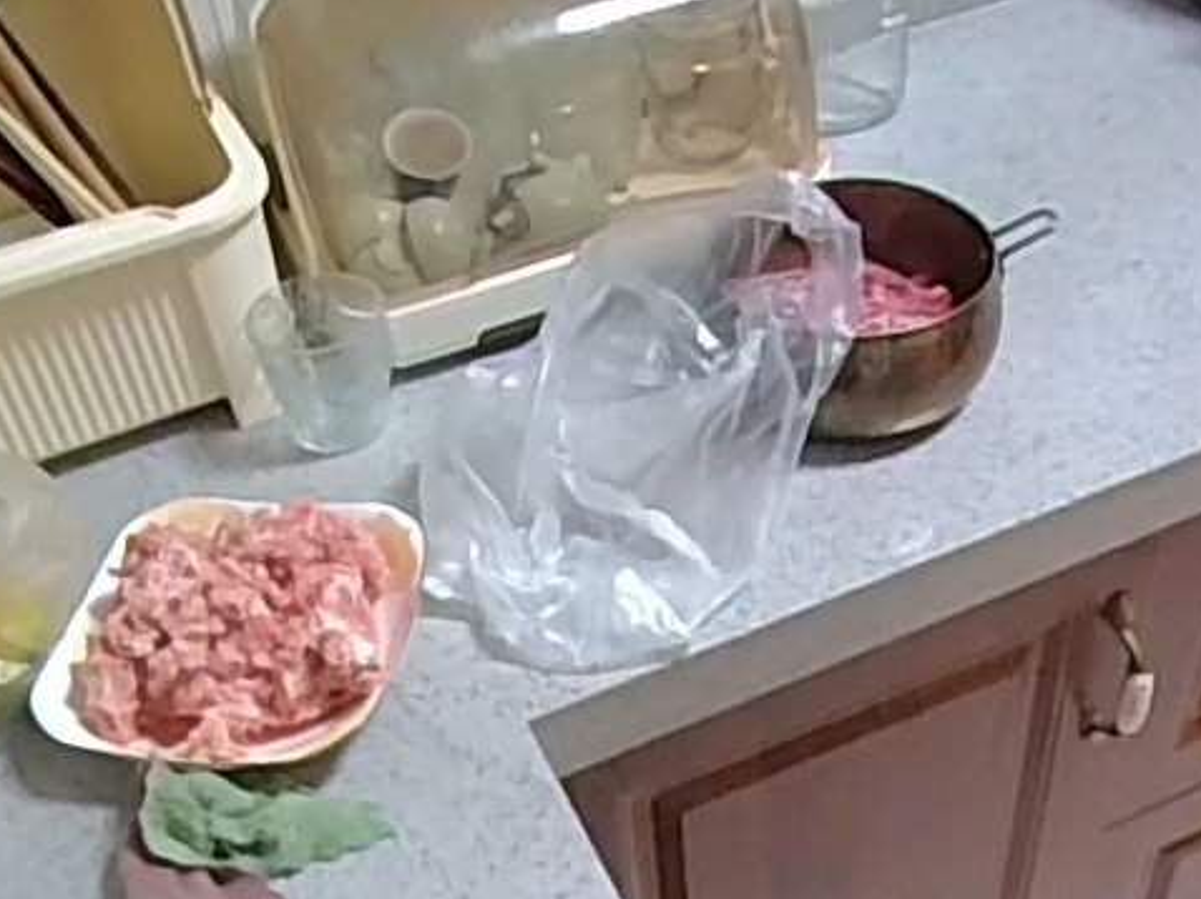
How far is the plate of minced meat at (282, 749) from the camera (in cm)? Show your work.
Edge pixels: (56, 642), (407, 639)
Physical span ≈ 17.7 cm
Span in pixels = sqrt((407 - 56)^2 + (642 - 639)^2) = 351 px
Focal length ≈ 1480 px
Depth = focal length * physical span / span in pixels = 1480 * 17.7 / 351 = 74.6 cm
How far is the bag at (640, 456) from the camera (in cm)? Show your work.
Edge pixels: (850, 220), (470, 629)
Physical span ≈ 29.5 cm
Span in pixels = sqrt((850 - 470)^2 + (629 - 220)^2) = 558 px
Depth = focal length * physical span / span in pixels = 1480 * 29.5 / 558 = 78.2 cm
